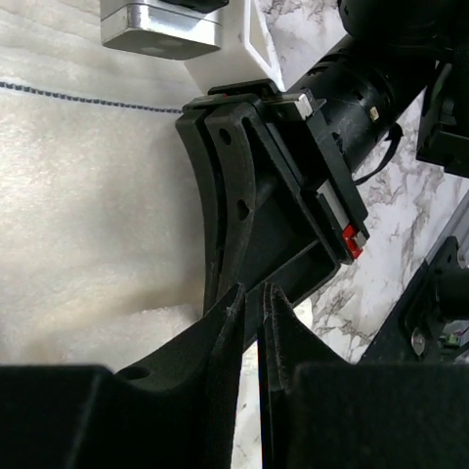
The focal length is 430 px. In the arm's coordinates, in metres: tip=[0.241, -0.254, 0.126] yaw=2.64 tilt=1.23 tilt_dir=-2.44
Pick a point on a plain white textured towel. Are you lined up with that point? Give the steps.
Plain white textured towel: pixel (80, 215)
Going straight down, the gripper lands at: (113, 303)
Error right in the image: about -0.021 m
Error up in the image: about 0.043 m
Image right, in the arm's axes = (cos(yaw), sin(yaw)) = (cos(2.64), sin(2.64)) = (-0.877, 0.481)
Image up, in the arm's axes = (-sin(yaw), cos(yaw)) = (-0.481, -0.877)
Move = error right * image right + error up * image up = -0.021 * (-0.877, 0.481) + 0.043 * (-0.481, -0.877) = (-0.002, -0.048) m
New position = tip + move = (0.241, -0.254) + (-0.002, -0.048) = (0.239, -0.302) m
Length of the move = sqrt((-0.002)^2 + (-0.048)^2) = 0.048 m
Lined up (within 0.02 m)? 0.048 >= 0.02, so no
